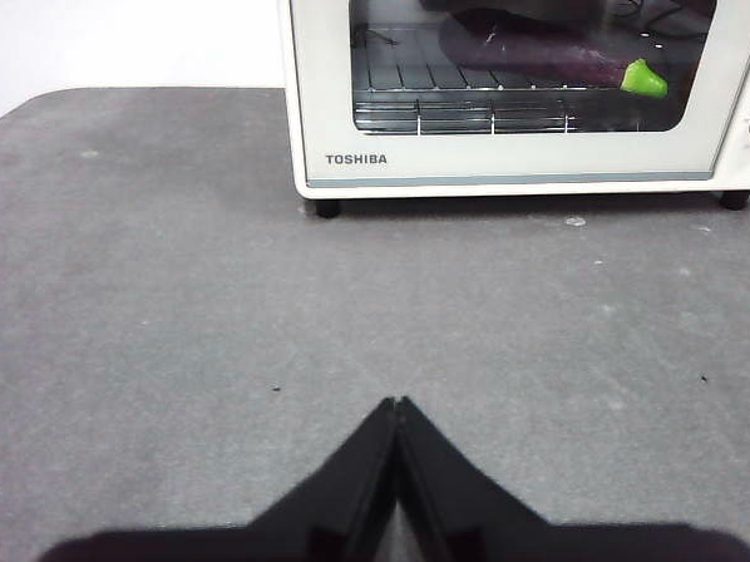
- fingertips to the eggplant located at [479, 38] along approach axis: 11.1 inches.
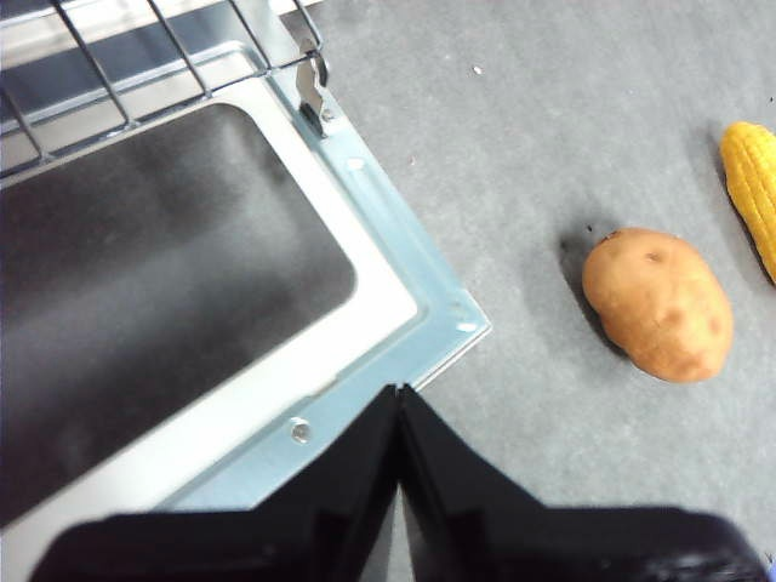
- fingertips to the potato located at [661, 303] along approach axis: 6.3 inches.
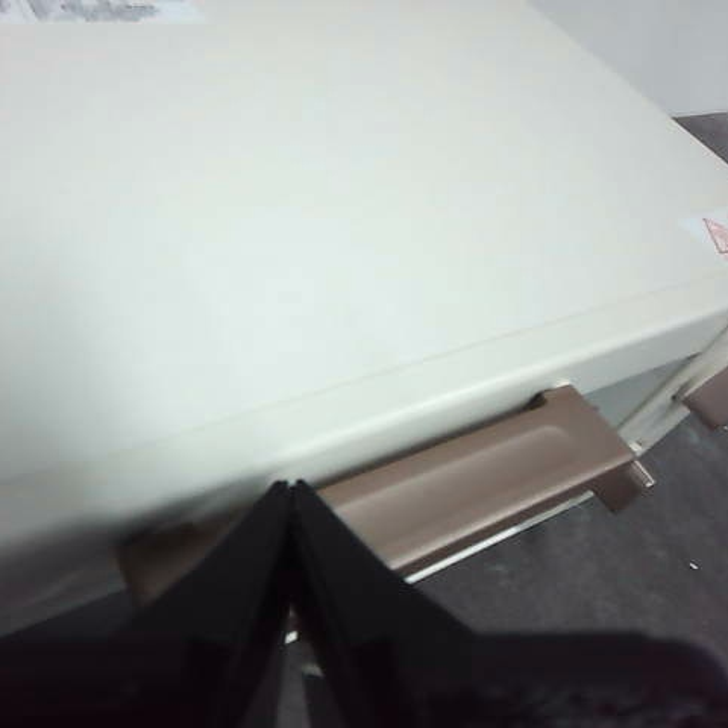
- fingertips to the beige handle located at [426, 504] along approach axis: 1.5 inches.
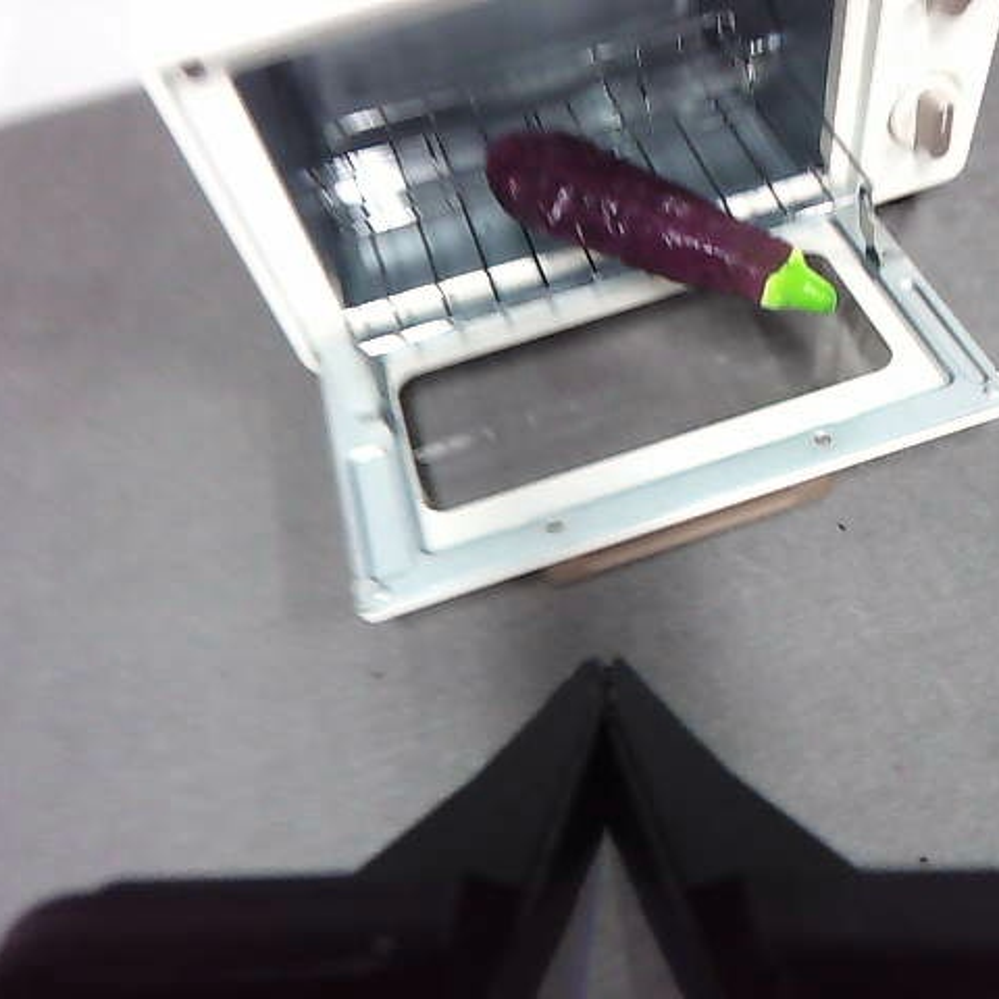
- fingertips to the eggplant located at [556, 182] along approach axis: 13.3 inches.
